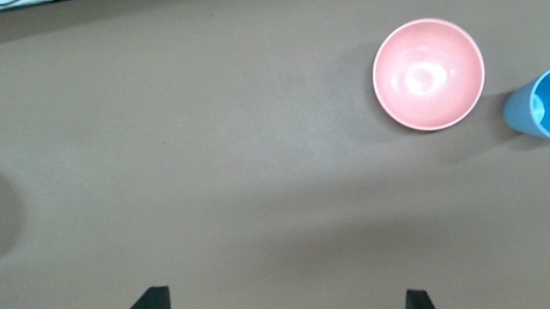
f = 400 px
### To pick up the bowl seen at (x=429, y=68), how wide is it across?
5.3 inches

